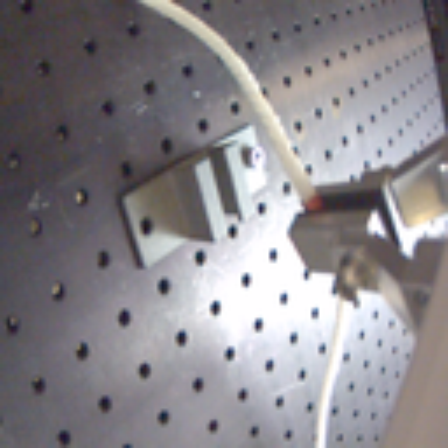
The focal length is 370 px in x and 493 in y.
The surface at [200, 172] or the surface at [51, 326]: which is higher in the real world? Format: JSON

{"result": "surface at [200, 172]"}

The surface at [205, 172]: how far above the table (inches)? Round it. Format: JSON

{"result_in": 1}

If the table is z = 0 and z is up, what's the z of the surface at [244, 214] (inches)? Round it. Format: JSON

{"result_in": 1}

